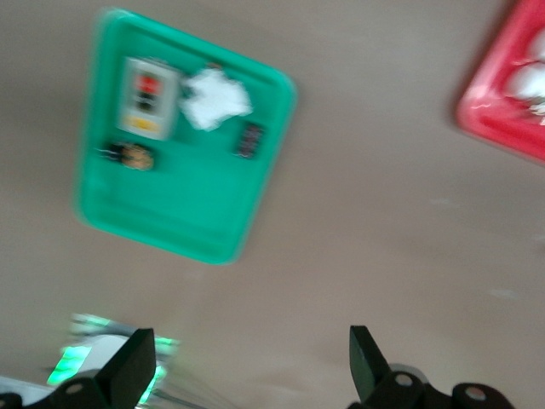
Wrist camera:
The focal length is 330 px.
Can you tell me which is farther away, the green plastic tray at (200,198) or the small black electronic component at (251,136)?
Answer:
green plastic tray
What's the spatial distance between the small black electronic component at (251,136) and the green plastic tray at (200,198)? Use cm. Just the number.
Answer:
14.4
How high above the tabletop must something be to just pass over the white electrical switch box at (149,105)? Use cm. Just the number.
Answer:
5.3
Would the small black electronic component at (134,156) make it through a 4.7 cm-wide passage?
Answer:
yes
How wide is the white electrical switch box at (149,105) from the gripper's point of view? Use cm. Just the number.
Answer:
7.1
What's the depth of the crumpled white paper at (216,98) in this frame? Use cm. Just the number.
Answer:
44.5
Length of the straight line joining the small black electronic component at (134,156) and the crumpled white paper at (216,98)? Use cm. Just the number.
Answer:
15.5
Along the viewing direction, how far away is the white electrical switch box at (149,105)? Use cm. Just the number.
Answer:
43.4
